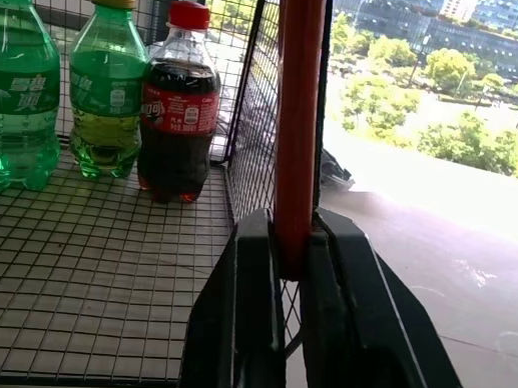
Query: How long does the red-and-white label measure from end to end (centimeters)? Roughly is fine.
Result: 6
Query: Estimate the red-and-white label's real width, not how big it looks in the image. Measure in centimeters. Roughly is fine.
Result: 3
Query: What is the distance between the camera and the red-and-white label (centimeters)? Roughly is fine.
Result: 31
